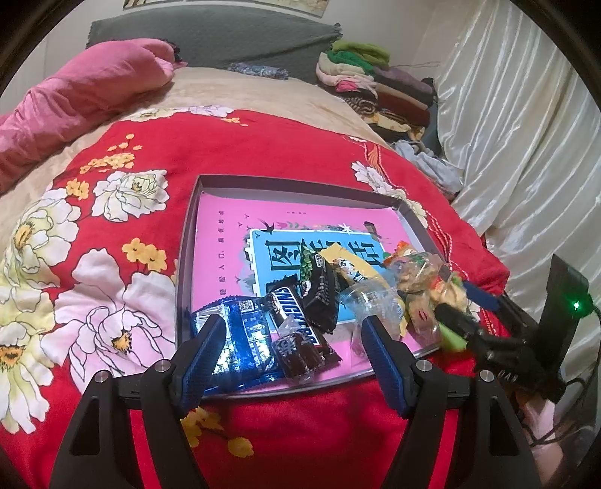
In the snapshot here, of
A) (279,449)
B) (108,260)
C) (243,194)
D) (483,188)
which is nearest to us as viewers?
(279,449)

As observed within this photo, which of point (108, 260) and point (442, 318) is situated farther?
point (442, 318)

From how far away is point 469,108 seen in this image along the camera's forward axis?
3.536 feet

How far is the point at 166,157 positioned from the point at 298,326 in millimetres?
303

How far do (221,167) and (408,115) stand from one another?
1733 millimetres

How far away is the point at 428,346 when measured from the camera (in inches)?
7.73

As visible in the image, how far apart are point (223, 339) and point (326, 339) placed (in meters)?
0.105

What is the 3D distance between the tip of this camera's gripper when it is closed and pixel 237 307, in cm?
5.1

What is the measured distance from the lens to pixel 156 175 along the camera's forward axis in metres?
0.235

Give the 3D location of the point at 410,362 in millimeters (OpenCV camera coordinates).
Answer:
(44, 41, 76)

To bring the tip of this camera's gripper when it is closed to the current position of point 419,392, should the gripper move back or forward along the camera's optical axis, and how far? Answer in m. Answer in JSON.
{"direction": "back", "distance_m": 0.069}

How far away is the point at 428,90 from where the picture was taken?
126.0 centimetres

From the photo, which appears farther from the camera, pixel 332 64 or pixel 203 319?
pixel 332 64

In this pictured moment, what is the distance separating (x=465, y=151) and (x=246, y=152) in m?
1.700

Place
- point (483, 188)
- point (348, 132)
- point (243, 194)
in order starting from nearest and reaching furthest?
point (243, 194), point (348, 132), point (483, 188)

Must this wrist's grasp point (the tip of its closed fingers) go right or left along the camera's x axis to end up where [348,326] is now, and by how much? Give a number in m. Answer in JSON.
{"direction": "right", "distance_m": 0.048}

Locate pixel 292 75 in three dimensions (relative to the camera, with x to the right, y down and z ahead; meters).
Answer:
(-0.033, -1.443, 1.429)

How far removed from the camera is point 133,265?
155 millimetres

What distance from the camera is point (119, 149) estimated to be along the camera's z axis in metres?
0.271

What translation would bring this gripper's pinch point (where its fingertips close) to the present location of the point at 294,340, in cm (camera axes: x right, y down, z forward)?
(-0.1, 1.8, 1.1)

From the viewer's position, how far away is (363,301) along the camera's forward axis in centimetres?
17.5

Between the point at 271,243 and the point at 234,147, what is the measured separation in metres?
0.221

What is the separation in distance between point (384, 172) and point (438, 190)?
16.4 cm

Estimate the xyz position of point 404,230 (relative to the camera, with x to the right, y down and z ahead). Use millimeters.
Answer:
(162, -41, 318)

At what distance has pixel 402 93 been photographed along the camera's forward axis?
50.93 inches

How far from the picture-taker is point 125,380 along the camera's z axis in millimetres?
62

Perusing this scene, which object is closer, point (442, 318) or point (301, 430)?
point (301, 430)
